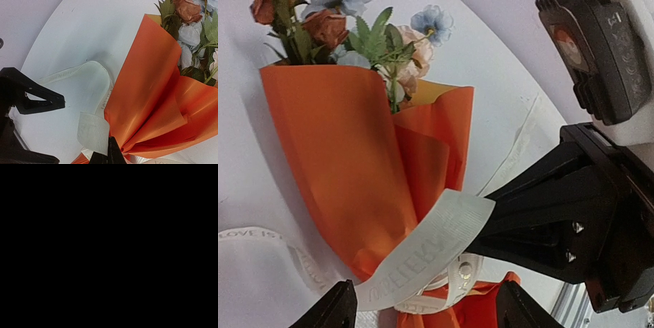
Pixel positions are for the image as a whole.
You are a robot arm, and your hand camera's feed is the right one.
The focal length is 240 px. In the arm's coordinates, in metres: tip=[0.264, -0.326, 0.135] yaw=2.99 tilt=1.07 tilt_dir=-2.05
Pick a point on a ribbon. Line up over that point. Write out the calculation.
Ribbon: pixel (422, 259)
Going straight down, the gripper lands at: (407, 294)
Gap right in the picture ~ 0.002 m
Gap up in the picture ~ 0.016 m
Picture right, in the arm's axes = (cos(yaw), sin(yaw)) = (cos(2.99), sin(2.99)) = (-0.989, 0.151)
Picture up, in the arm's axes = (-sin(yaw), cos(yaw)) = (-0.151, -0.989)
Move = gap right * picture right + gap up * picture up = 0.002 * (-0.989, 0.151) + 0.016 * (-0.151, -0.989) = (-0.004, -0.016) m
New position = tip + move = (0.264, -0.326) + (-0.004, -0.016) = (0.260, -0.342) m
Distance to move = sqrt((-0.004)**2 + (-0.016)**2) = 0.016 m
Lined up already (within 0.02 m)? 0.016 < 0.02, so yes
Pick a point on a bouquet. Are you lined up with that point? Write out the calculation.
Bouquet: pixel (342, 165)
Going straight down, the gripper lands at: (407, 294)
Gap right in the picture ~ -0.038 m
Gap up in the picture ~ 0.076 m
Picture right, in the arm's axes = (cos(yaw), sin(yaw)) = (cos(2.99), sin(2.99)) = (-0.989, 0.151)
Picture up, in the arm's axes = (-sin(yaw), cos(yaw)) = (-0.151, -0.989)
Move = gap right * picture right + gap up * picture up = -0.038 * (-0.989, 0.151) + 0.076 * (-0.151, -0.989) = (0.026, -0.081) m
New position = tip + move = (0.264, -0.326) + (0.026, -0.081) = (0.290, -0.407) m
Distance to move = sqrt(0.026**2 + (-0.081)**2) = 0.085 m
Lined up (within 0.02 m)? 0.085 >= 0.02, so no
